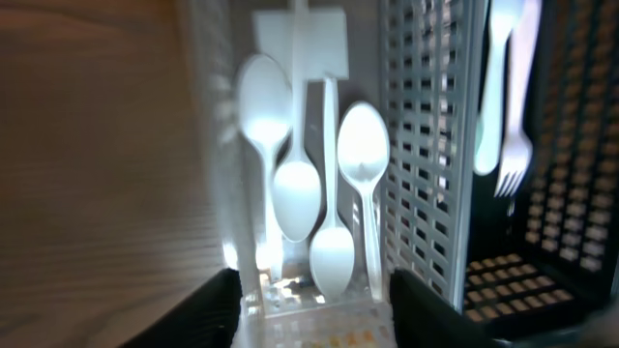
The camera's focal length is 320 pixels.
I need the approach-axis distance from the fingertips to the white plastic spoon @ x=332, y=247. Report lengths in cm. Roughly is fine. 13 centimetres
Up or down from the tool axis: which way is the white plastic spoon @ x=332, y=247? Down
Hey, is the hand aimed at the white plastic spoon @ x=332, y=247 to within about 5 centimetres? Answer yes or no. No
